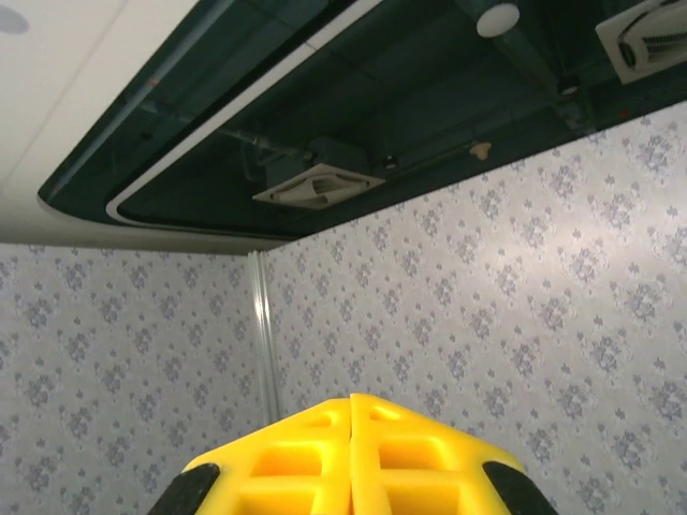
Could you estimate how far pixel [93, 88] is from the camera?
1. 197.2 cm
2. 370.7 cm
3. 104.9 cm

1

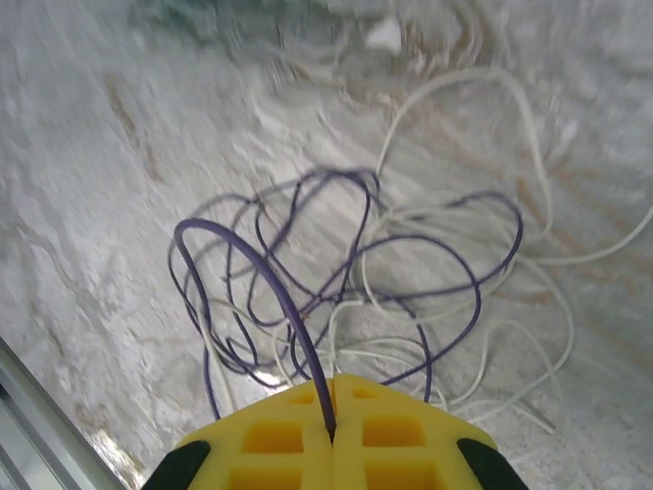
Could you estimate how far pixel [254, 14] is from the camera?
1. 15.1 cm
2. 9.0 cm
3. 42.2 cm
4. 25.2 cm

4

